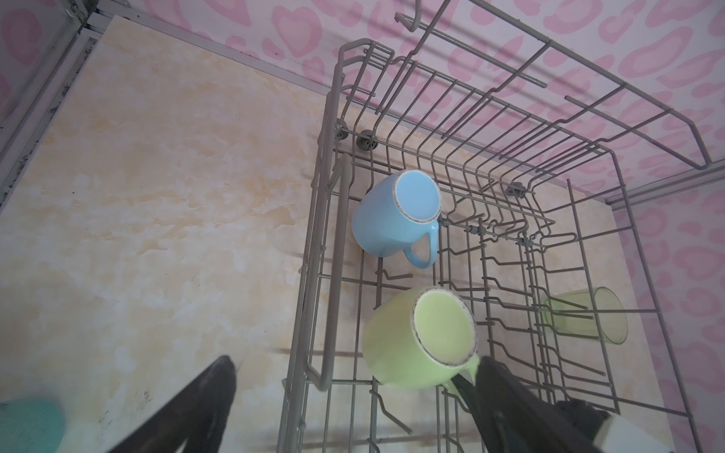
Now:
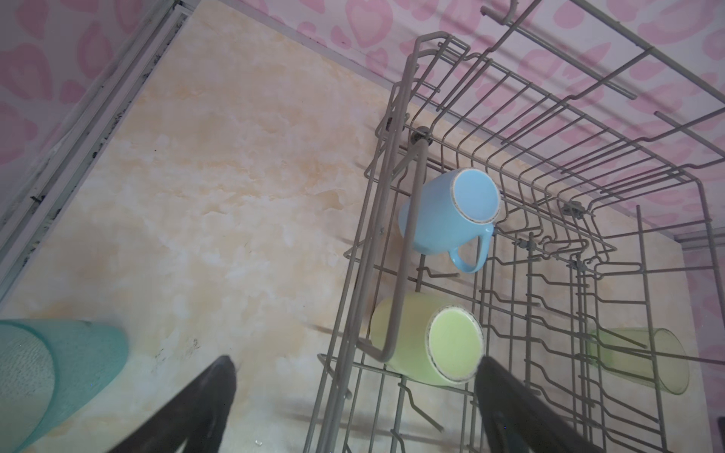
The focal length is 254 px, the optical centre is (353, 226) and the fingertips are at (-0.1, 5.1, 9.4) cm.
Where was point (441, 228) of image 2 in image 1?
[392, 229]
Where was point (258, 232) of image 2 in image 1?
[206, 263]
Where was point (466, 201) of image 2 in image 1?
[408, 203]
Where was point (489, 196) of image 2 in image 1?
[429, 195]
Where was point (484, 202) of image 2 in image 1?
[426, 202]
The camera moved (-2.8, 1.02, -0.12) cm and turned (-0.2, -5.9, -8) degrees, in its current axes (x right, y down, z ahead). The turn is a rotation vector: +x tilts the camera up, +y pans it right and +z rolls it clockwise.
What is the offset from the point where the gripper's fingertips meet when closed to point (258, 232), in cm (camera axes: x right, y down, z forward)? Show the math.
In image 1: (206, 263)
Lens distortion: small
With the camera's turn undone = (206, 263) rotated by (0.2, 5.9, 8) degrees = (236, 242)
Disparity in x = 236 - 258 = -22 px
Pixels from centre = 236 - 353 = -117 px
Depth = (focal length · move right - pixels from centre · move ahead) / disparity = (254 · (-2.8) - (-117) · (-0.12)) / (-22) = (-711.2 - 14.04) / (-22) = -725.24 / (-22) = 33.0 cm
Right of the camera = (x - centre x) · depth / focal length = (258 - 353) · 33.0 / 254 = -12.3 cm
Down from the camera = (y - centre y) · depth / focal length = (232 - 226) · 33.0 / 254 = 0.8 cm
From the fingertips = (right, down, depth) - fingertips = (-12.3, 0.8, 33.0) - (-0.1, 5.1, 9.4) = (-12.2, -4.3, 23.6) cm
Between the fingers? no
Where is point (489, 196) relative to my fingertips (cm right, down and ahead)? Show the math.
In image 1: (429, 195)
Lens distortion: small
With the camera's turn undone = (429, 195) rotated by (0.2, 5.9, 8) degrees = (462, 206)
Disparity in x = 462 - 489 = -27 px
Pixels from centre = 462 - 353 = 109 px
Depth = (focal length · move right - pixels from centre · move ahead) / disparity = (254 · (-2.8) - 109 · (-0.12)) / (-27) = (-711.2 - (-13.08)) / (-27) = -698.12 / (-27) = 25.9 cm
Right of the camera ≈ 14.0 cm
Down from the camera ≈ -2.9 cm
From the fingertips = (right, down, depth) - fingertips = (14.0, -2.9, 25.9) - (-0.1, 5.1, 9.4) = (14.1, -8.0, 16.5) cm
Between the fingers? no
